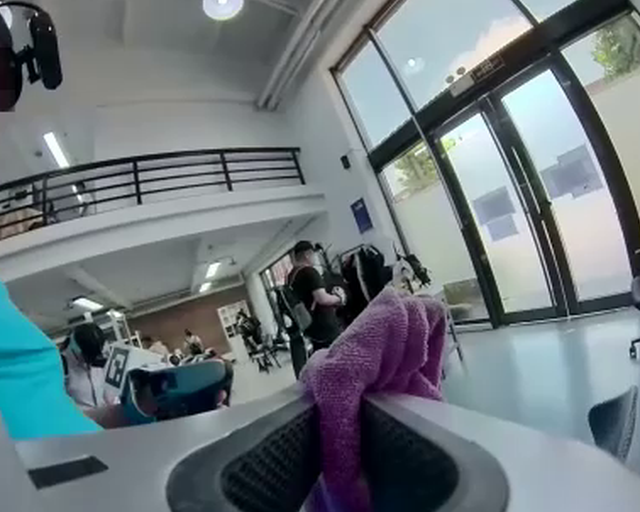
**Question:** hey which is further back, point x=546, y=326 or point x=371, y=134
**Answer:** point x=371, y=134

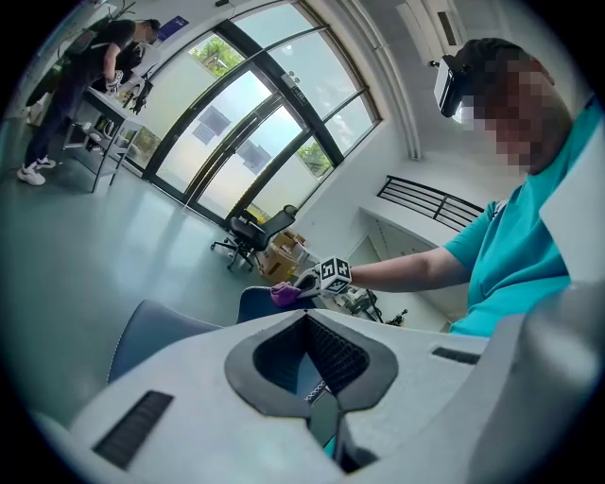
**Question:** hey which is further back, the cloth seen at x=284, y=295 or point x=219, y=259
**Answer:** point x=219, y=259

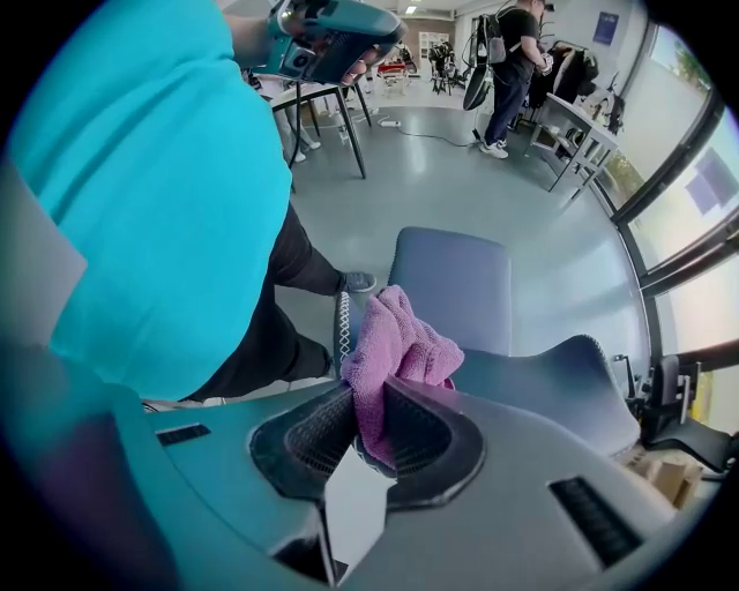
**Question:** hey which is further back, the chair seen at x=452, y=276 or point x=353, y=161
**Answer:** point x=353, y=161

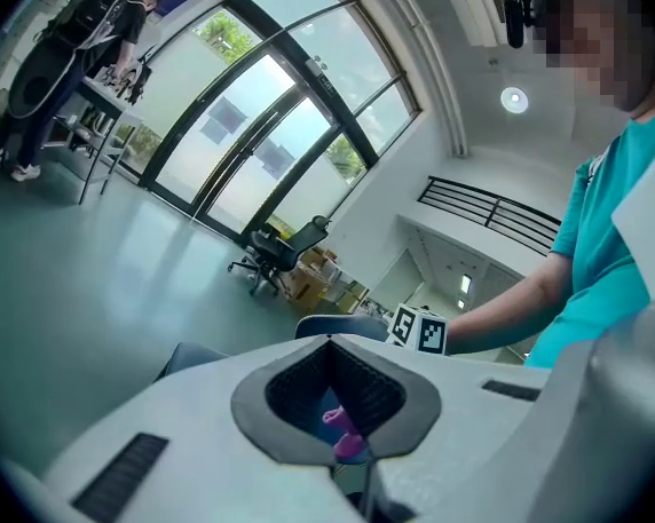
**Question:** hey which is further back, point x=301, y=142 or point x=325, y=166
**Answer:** point x=325, y=166

